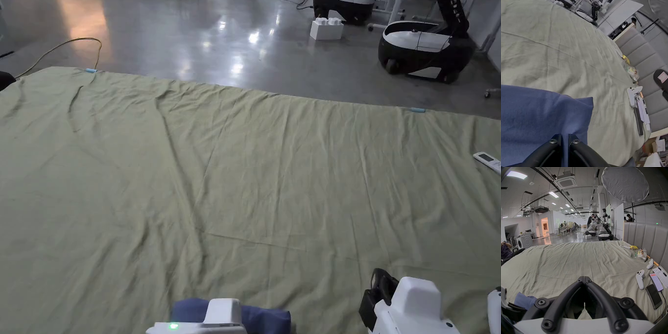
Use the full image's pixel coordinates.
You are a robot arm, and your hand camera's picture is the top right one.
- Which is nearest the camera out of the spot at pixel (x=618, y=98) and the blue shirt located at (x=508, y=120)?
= blue shirt located at (x=508, y=120)
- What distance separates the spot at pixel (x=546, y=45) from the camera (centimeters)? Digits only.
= 25.3
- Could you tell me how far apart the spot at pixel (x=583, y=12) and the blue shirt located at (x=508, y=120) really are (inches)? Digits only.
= 113.8
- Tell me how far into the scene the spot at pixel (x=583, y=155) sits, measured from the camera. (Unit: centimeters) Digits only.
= 6.3
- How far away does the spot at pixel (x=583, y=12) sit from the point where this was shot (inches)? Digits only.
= 86.3
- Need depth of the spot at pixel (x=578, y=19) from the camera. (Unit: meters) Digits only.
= 0.718
